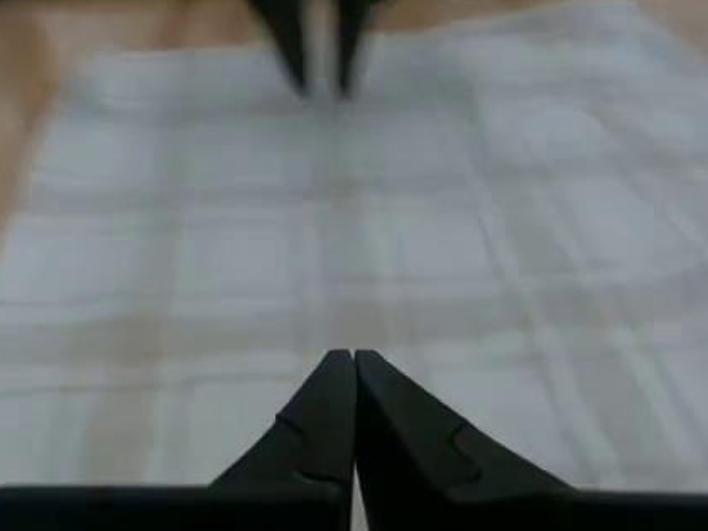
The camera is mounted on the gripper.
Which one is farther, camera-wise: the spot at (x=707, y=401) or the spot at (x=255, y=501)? The spot at (x=707, y=401), I'd say.
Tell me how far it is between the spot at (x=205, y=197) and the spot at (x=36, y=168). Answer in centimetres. I get 9.5 centimetres.
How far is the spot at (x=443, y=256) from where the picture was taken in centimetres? It's 21.6 centimetres away.
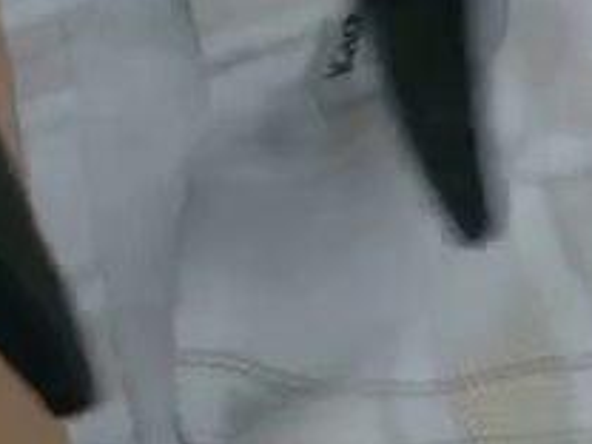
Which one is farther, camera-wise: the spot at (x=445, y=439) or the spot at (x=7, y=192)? The spot at (x=445, y=439), I'd say.
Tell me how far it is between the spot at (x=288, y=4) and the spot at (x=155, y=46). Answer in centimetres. I get 3.1 centimetres.
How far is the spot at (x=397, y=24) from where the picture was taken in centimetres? It's 10.9 centimetres away.
